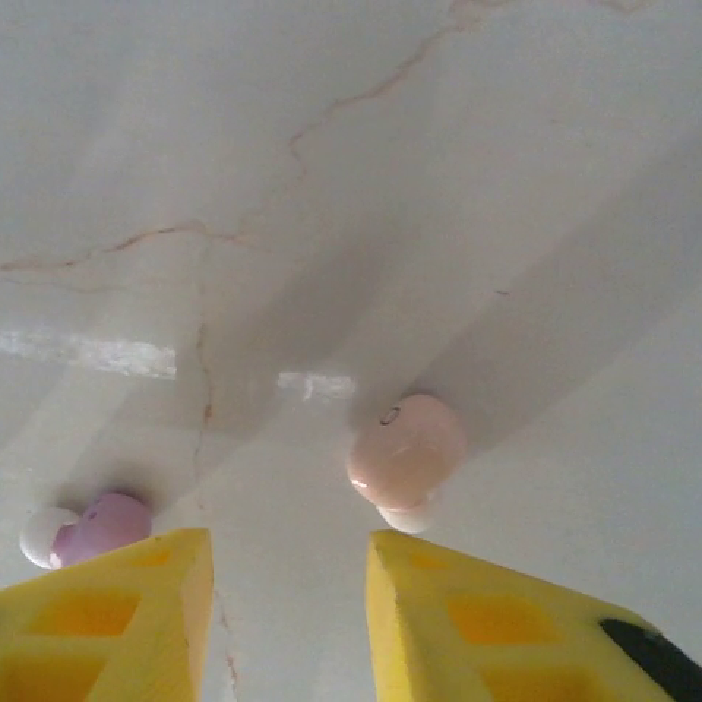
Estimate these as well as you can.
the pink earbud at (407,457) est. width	0.7 inches
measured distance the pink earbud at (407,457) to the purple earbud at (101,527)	2.3 inches
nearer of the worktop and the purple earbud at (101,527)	the worktop
